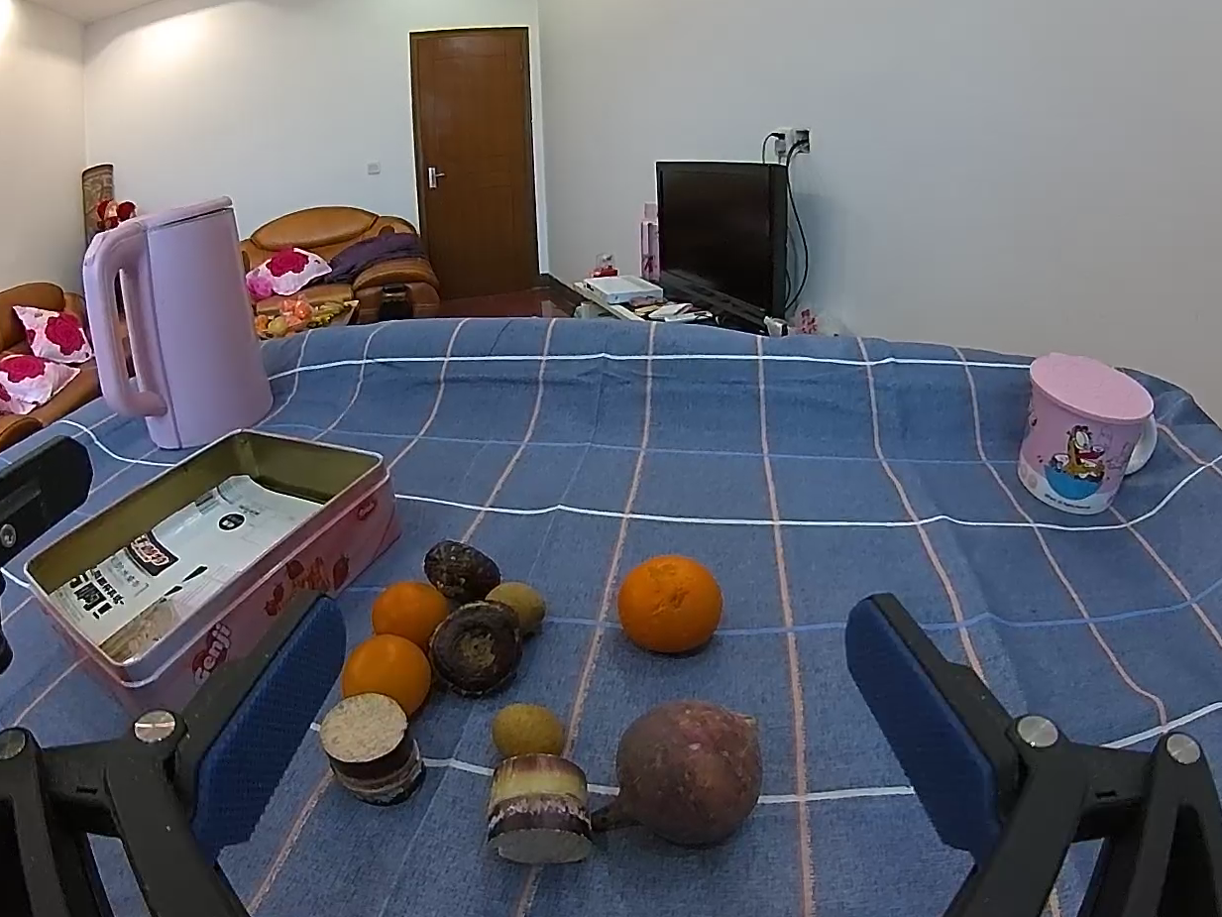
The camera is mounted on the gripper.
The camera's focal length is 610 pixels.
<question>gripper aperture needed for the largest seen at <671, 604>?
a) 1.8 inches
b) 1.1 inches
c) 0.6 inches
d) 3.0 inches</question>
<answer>a)</answer>
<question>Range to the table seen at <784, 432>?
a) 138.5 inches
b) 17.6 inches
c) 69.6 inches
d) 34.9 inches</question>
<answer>b)</answer>
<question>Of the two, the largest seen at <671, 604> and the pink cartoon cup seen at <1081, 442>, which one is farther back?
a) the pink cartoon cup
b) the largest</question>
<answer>a)</answer>
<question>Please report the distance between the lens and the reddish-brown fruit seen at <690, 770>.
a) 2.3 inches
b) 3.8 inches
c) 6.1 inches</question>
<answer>c)</answer>
